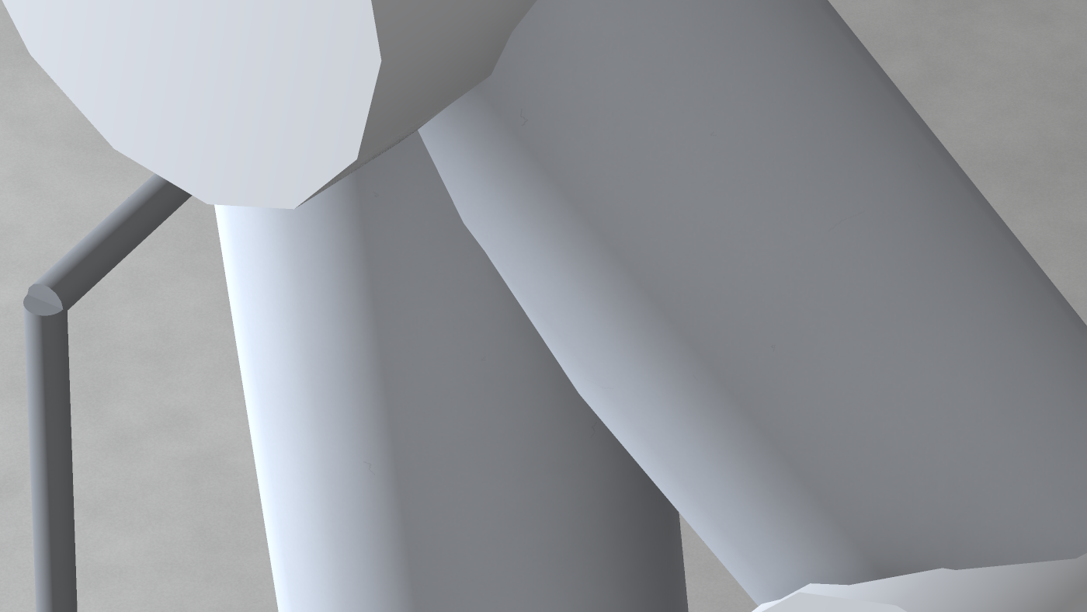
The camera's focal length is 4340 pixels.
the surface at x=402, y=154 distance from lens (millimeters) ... 786
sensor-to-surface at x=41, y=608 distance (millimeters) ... 1139
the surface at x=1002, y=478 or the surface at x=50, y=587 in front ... surface at x=1002, y=478
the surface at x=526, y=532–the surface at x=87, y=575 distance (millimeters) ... 539
